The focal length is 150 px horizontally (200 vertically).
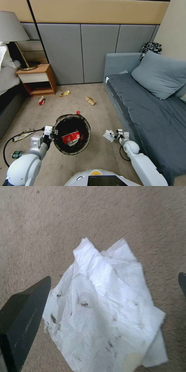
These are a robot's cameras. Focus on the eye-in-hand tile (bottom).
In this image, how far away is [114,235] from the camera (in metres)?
0.198

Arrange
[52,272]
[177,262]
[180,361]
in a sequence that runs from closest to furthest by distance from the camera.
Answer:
[180,361], [177,262], [52,272]

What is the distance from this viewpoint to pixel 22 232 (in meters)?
0.254

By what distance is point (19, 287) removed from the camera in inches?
8.95

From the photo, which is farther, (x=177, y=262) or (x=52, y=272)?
(x=52, y=272)

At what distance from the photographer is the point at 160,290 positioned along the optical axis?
0.552 ft

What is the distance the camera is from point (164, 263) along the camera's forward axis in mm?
177

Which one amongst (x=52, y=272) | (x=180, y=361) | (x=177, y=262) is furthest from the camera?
(x=52, y=272)

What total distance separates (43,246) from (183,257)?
0.194 m

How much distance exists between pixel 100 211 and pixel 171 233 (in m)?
0.094

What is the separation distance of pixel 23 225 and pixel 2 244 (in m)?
0.040

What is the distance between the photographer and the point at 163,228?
18.2 cm

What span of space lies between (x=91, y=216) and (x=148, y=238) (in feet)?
0.265

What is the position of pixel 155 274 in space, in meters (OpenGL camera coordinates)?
(0.074, 0.004, -0.176)

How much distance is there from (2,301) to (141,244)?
7.79 inches

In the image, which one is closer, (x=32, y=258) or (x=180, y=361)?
(x=180, y=361)

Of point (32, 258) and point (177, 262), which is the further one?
point (32, 258)

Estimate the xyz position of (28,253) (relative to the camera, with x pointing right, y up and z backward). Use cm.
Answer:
(-9.8, 2.9, -24.1)

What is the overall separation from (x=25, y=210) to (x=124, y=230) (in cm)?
15.9

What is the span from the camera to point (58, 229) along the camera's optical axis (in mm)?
239

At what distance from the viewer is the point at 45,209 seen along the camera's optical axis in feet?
0.784

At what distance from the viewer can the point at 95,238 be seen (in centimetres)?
21.2

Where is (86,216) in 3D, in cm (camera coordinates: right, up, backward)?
(-0.9, 6.7, -21.7)
